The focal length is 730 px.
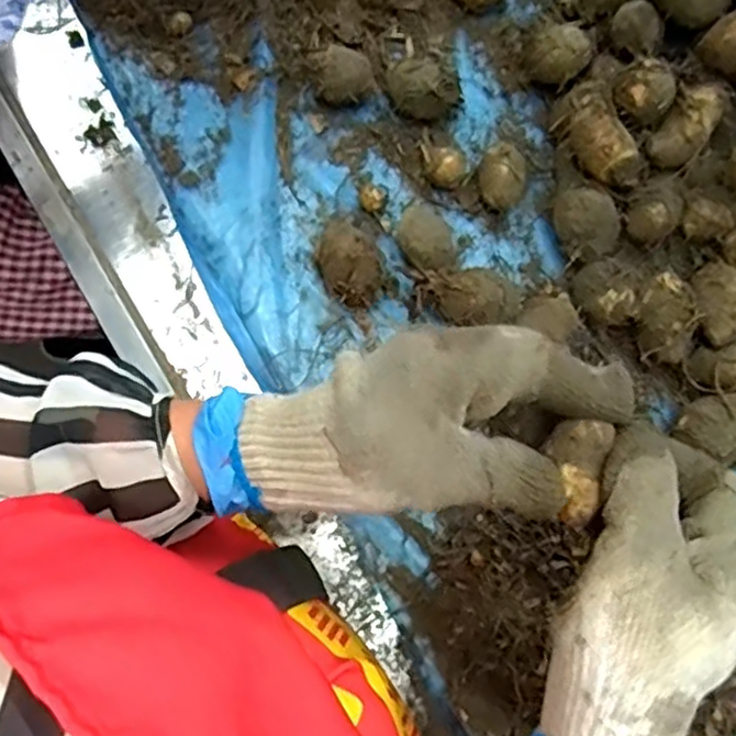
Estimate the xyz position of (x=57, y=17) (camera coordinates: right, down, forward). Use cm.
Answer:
(-23.1, -26.1, 54.0)

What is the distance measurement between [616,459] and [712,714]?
224mm

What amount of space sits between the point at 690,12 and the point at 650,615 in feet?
1.242

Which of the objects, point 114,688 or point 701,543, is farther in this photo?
point 701,543

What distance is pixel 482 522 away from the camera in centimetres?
46.2

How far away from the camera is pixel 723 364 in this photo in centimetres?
45.9

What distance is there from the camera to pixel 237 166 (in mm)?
513

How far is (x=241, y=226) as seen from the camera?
505 mm

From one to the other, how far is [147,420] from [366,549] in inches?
7.97

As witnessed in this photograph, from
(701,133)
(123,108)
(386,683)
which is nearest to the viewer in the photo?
(386,683)

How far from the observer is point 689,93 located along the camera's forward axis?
18.35 inches

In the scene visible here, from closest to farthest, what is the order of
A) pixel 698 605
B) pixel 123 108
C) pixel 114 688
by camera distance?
pixel 114 688, pixel 698 605, pixel 123 108

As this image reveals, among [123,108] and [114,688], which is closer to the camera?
[114,688]

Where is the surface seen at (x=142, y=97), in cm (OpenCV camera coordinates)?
(-16.4, -19.7, 52.8)

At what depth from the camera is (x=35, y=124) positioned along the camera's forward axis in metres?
0.522

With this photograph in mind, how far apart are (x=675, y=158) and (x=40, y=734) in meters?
0.468

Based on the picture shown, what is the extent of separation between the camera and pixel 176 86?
20.92 inches

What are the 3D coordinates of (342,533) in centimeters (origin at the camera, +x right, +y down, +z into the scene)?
(-1.7, 10.6, 46.7)

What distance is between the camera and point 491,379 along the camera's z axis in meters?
0.285

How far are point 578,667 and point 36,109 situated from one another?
50.9 cm

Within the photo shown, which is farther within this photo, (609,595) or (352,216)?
(352,216)

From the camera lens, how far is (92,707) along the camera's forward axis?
18.2 cm

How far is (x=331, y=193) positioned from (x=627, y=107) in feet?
0.668
